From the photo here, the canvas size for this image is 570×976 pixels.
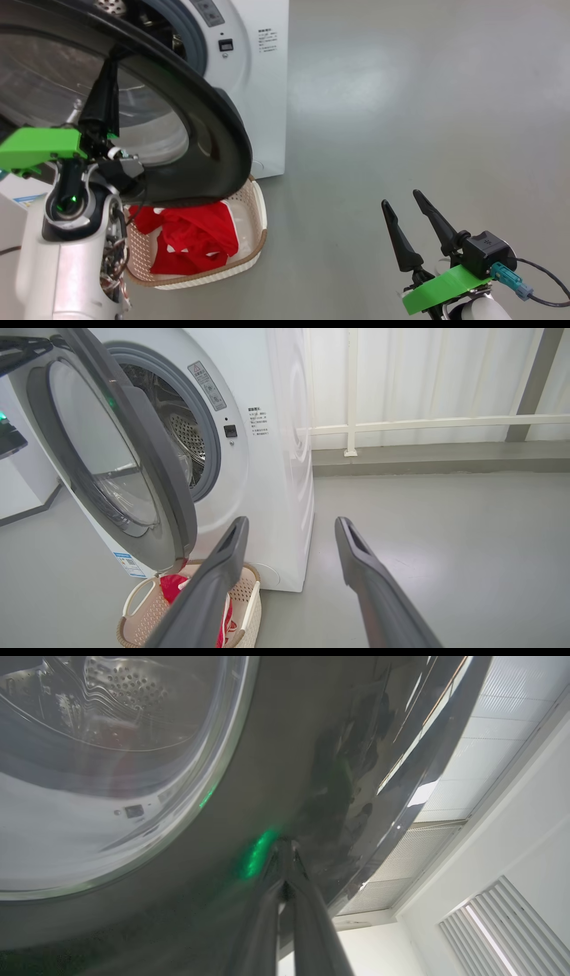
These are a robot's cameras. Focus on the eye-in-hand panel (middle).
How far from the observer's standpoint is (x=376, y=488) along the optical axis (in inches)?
41.25

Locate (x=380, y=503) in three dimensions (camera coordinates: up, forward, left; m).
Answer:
(-0.077, 0.933, -0.413)

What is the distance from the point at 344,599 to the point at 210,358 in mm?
601

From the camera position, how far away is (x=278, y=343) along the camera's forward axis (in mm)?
346

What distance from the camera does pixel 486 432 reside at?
1.154 metres

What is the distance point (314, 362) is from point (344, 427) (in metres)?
0.351

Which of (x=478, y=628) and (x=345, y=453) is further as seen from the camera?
(x=345, y=453)

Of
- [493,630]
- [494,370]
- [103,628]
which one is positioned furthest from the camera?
[494,370]

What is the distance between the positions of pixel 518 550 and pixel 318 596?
23.98 inches

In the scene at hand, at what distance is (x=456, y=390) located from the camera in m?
1.056

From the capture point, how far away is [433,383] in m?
1.064

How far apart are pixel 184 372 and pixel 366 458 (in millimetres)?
1029

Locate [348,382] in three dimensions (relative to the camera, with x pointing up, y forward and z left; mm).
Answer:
(487, 1040, -308)

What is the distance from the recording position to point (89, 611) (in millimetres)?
633

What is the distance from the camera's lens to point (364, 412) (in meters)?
1.182

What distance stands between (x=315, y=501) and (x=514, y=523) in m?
0.701

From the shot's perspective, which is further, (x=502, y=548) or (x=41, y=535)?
(x=41, y=535)

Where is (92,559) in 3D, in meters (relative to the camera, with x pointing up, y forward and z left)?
(-0.301, 0.857, 0.775)

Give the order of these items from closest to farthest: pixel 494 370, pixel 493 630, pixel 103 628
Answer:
1. pixel 493 630
2. pixel 103 628
3. pixel 494 370

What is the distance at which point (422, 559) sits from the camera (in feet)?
2.097

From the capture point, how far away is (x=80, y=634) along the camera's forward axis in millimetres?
568

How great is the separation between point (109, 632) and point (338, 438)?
1.233 m

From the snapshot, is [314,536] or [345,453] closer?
[314,536]
